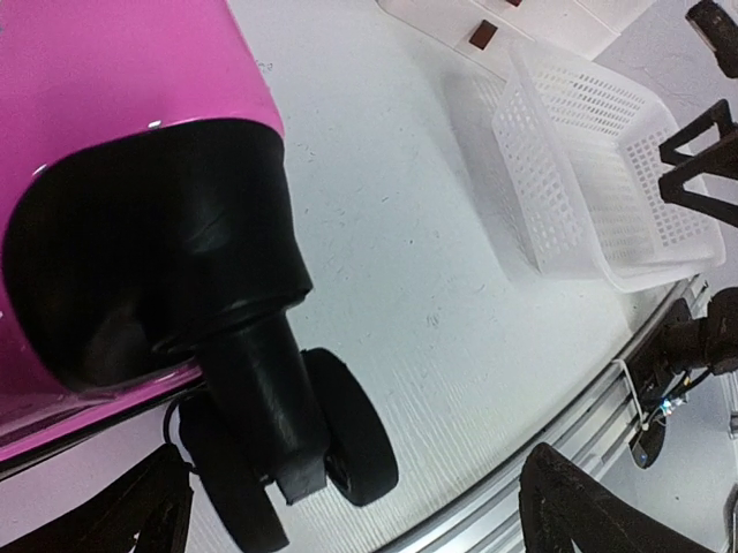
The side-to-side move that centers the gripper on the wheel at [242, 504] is 2.8 centimetres left.
